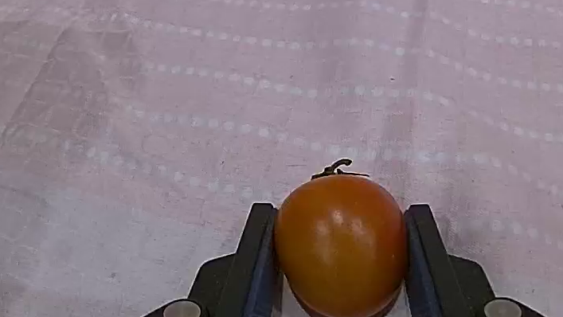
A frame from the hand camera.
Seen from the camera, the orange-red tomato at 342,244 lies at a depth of 10 cm.
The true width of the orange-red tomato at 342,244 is 3 cm.
